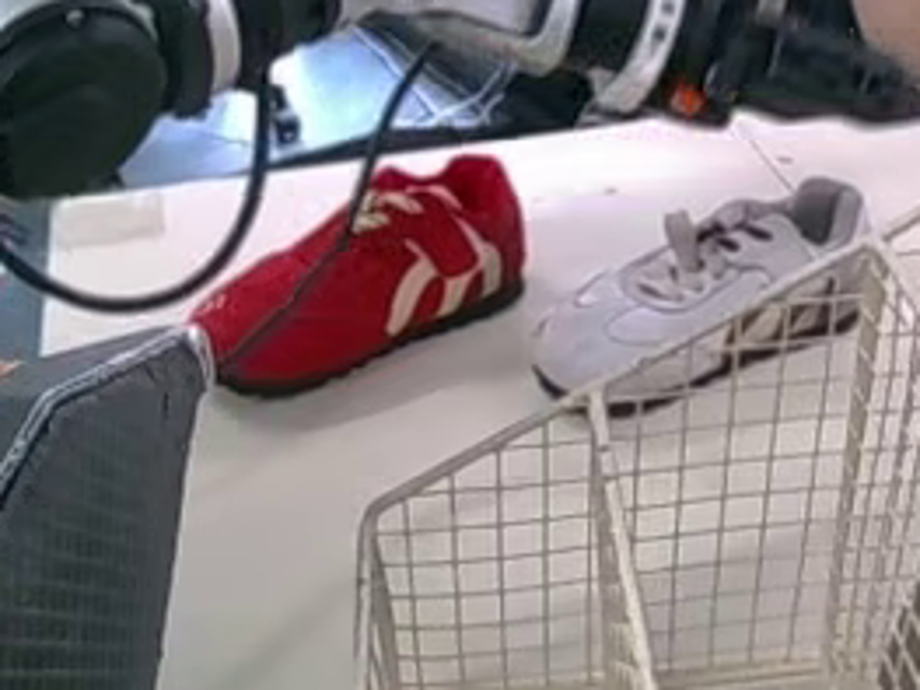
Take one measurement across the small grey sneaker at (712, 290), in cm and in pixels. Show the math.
Actual span ≈ 15.3 cm
Edges: (535, 360), (864, 231)
Span in the image = √((864 − 535)² + (360 − 231)²) = 353 px
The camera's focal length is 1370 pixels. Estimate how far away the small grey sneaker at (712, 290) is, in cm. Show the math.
Distance = focal length × actual span ÷ span in the image = 1370 × 15.3 ÷ 353 = 59.4 cm
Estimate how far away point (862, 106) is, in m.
0.53
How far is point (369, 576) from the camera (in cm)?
36.1
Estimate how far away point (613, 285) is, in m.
0.60
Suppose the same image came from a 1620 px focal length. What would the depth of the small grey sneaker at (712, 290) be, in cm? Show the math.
Distance = focal length × actual span ÷ span in the image = 1620 × 15.3 ÷ 353 = 70.2 cm
